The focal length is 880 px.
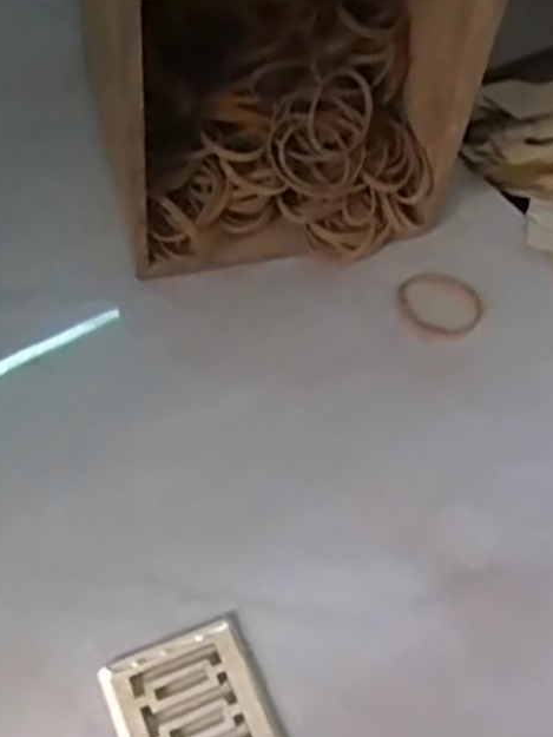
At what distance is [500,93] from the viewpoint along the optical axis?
0.708 metres

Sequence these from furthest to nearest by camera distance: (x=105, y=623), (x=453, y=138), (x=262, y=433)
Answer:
(x=453, y=138), (x=262, y=433), (x=105, y=623)

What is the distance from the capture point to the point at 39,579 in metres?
0.436

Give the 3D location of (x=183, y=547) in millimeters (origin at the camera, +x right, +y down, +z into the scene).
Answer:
(-47, 90, 448)

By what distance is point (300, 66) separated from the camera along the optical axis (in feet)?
1.812

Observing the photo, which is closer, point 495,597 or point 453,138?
point 495,597

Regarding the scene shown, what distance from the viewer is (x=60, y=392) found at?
0.492 meters

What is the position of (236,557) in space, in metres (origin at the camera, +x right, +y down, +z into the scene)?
(-0.020, 0.094, 0.448)

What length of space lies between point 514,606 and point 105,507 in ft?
0.694

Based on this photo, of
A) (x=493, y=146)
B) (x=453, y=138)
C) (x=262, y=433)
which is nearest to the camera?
(x=262, y=433)

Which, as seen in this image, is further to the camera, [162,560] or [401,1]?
[401,1]

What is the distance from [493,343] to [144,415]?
0.218 metres

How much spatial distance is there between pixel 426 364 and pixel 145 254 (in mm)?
185

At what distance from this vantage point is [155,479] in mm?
473

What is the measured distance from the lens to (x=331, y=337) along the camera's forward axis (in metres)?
0.536

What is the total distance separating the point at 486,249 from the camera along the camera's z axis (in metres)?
0.599

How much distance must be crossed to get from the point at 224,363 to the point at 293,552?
4.68 inches

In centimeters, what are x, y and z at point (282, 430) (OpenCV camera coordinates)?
(0.3, 3.5, 49.7)

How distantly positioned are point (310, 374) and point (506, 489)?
0.409 feet

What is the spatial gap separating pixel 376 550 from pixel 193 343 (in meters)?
0.157

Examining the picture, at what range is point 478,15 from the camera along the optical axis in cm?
49.8

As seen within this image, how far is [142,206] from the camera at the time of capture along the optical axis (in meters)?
0.511

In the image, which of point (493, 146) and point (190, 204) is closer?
point (190, 204)
